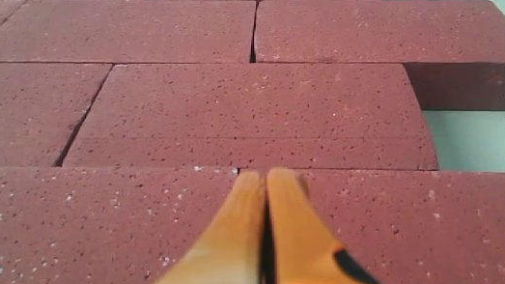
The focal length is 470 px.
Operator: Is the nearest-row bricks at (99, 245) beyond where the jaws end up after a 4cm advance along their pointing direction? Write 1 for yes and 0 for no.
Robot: 1
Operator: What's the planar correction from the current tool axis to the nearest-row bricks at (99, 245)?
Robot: 8.7cm to the left, 9.7cm down
